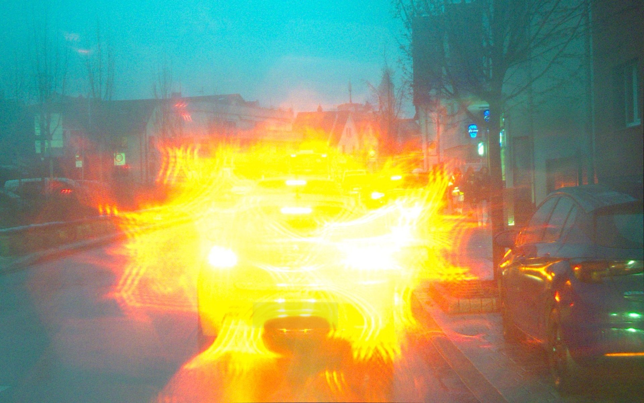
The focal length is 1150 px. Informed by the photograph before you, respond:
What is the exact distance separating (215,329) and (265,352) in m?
0.49

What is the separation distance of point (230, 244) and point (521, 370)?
11.7 feet

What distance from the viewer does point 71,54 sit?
29866 mm

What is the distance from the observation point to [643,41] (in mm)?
20293

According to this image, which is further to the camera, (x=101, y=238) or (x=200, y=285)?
(x=101, y=238)

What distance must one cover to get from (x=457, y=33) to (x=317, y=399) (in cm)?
663

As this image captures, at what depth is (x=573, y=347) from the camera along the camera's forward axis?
768 centimetres

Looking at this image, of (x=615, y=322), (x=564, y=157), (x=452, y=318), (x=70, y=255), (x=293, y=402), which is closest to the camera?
(x=615, y=322)

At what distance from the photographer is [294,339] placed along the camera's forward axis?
9357 millimetres

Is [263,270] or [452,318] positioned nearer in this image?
[263,270]

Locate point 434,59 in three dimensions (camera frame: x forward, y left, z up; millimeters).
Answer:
(14279, -1422, 1695)

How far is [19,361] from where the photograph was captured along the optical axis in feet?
33.3

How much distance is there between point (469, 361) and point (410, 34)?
19.1 ft

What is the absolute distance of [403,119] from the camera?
4189cm

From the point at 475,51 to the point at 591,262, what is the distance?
6261mm

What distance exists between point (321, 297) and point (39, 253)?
15.0m

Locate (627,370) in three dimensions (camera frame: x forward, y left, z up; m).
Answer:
(7.32, -1.96, -1.09)

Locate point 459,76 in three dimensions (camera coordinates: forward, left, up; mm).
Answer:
(14253, -1724, 1488)

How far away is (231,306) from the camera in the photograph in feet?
31.0

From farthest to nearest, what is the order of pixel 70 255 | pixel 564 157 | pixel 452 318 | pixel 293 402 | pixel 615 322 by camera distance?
1. pixel 564 157
2. pixel 70 255
3. pixel 452 318
4. pixel 293 402
5. pixel 615 322

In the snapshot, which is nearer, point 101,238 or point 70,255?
point 70,255

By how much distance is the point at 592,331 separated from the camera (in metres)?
7.42

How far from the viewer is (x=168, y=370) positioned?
9605 millimetres
